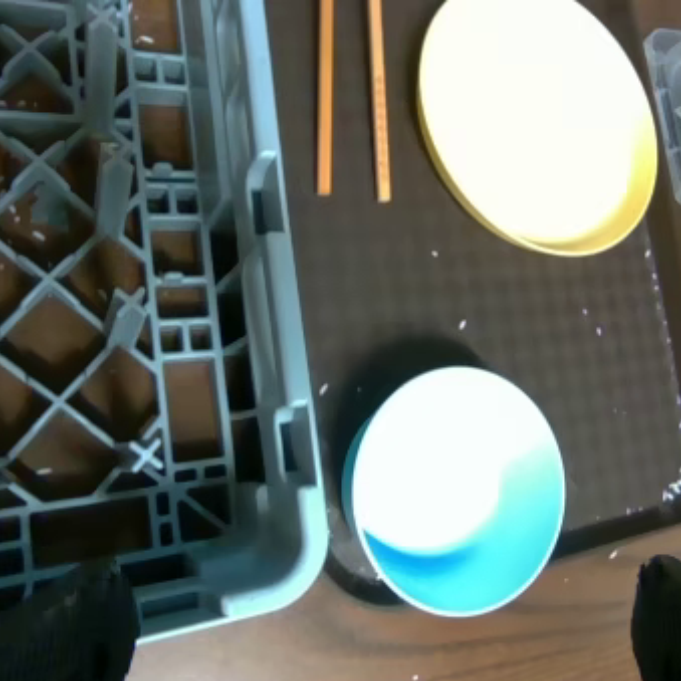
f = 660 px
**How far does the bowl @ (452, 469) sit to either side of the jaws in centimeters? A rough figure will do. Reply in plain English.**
Compared with the fingertips, the bowl @ (452, 469) sits off to the side by 4 cm right.

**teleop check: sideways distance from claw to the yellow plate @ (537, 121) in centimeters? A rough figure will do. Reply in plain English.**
The side offset from the fingertips to the yellow plate @ (537, 121) works out to 11 cm right.

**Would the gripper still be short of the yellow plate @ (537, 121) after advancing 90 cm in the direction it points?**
no

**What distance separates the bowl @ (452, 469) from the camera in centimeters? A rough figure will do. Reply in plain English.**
From the lens, the bowl @ (452, 469) is about 36 cm away.

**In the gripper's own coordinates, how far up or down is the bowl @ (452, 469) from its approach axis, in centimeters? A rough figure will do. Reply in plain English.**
The TCP, moving up or down in the gripper's frame to center on the bowl @ (452, 469), needs to go 14 cm down.

